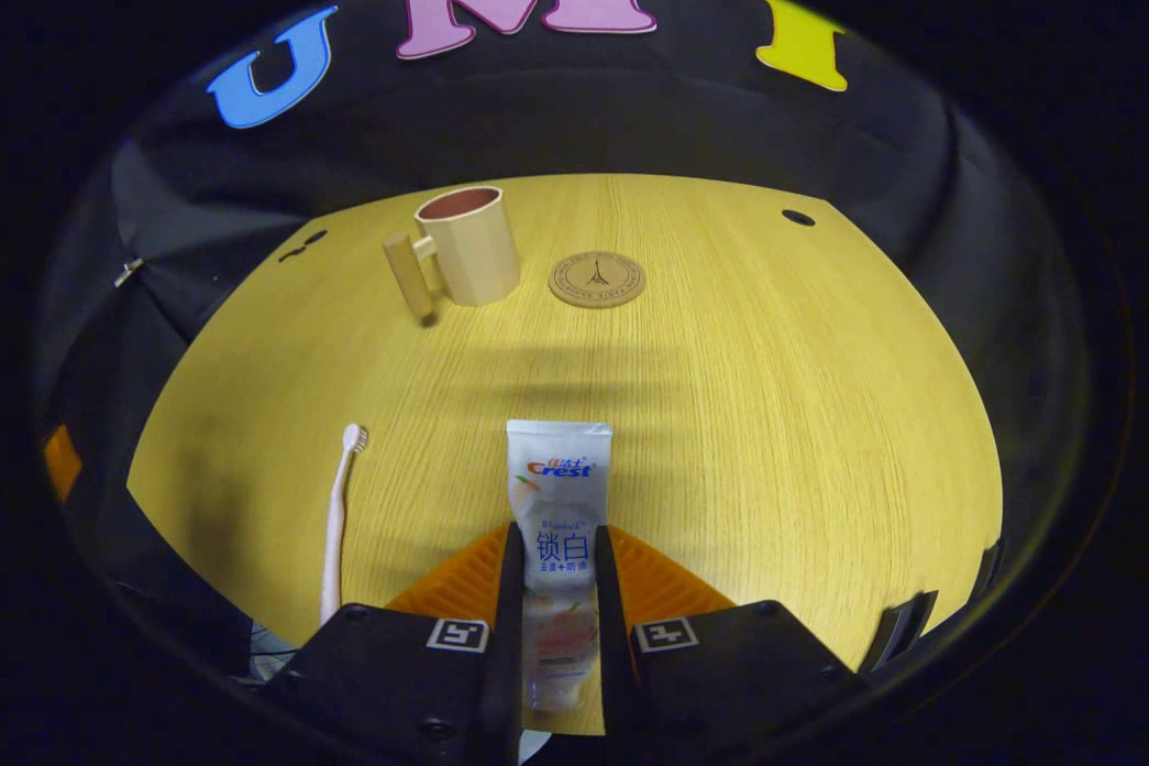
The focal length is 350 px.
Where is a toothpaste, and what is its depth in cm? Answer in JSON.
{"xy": [561, 450], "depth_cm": 14.3}
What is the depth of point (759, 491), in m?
0.177
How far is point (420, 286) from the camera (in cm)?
26.2
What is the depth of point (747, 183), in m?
0.452
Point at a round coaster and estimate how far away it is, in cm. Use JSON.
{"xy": [595, 277], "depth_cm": 31.0}
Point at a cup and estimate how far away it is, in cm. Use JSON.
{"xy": [463, 225], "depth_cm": 24.4}
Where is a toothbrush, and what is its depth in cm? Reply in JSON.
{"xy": [356, 437], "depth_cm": 22.2}
